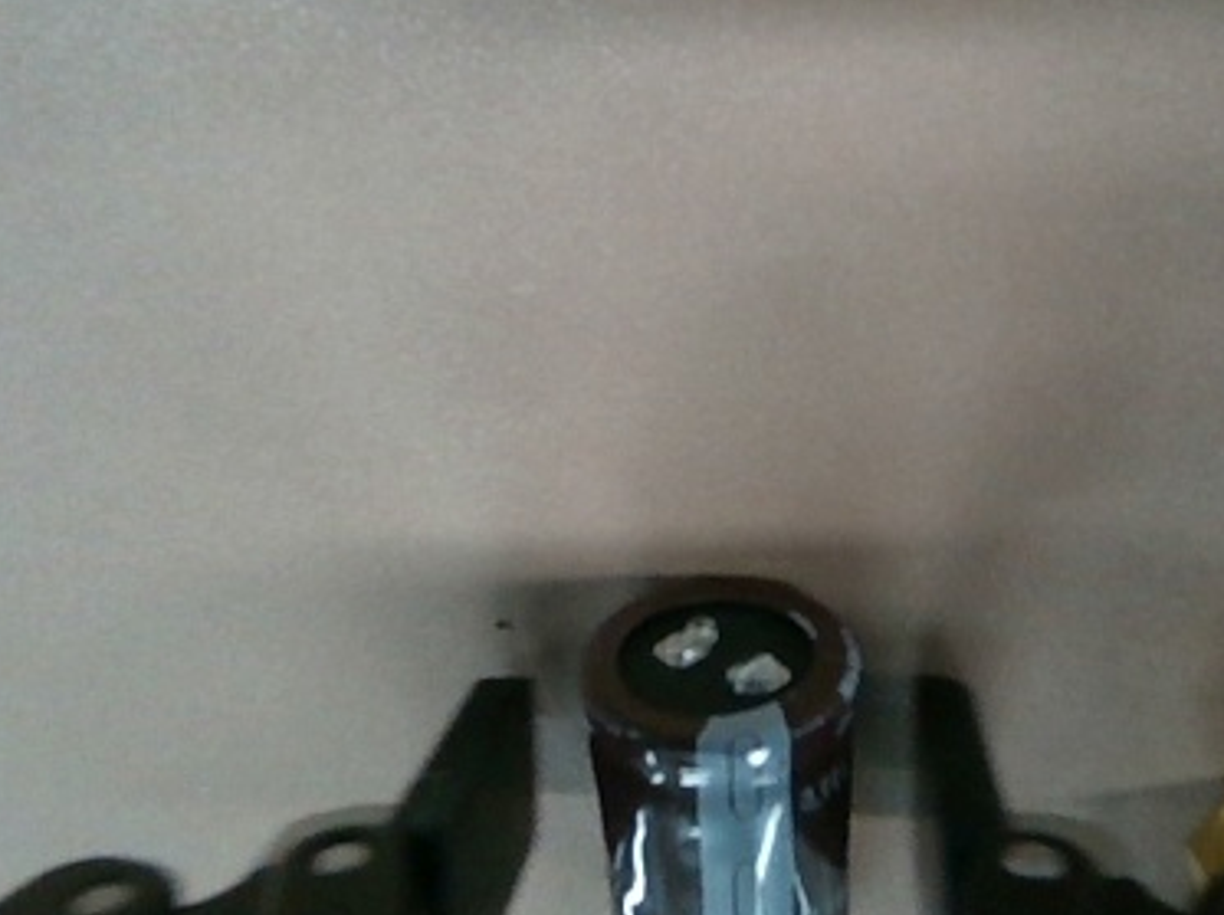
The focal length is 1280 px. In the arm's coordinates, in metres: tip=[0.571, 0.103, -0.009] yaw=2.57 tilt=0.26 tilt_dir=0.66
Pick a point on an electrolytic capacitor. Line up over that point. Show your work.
Electrolytic capacitor: at (717, 828)
Going straight down, the gripper lands at: (718, 793)
Error right in the image ~ 0.005 m
Error up in the image ~ 0.021 m, after correcting for the viewing angle (in raw pixels, the point is below the landing spot)
Image right, in the arm's axes = (cos(yaw), sin(yaw)) = (cos(2.57), sin(2.57)) = (-0.841, 0.541)
Image up, in the arm's axes = (-sin(yaw), cos(yaw)) = (-0.541, -0.841)
Move = error right * image right + error up * image up = 0.005 * (-0.841, 0.541) + 0.021 * (-0.541, -0.841) = (-0.016, -0.015) m
Target = tip + move = (0.571, 0.103) + (-0.016, -0.015) = (0.555, 0.088) m
Length of the move = sqrt((-0.016)**2 + (-0.015)**2) = 0.022 m
Lined up before the move (within 0.02 m)? 0.022 >= 0.02, so no
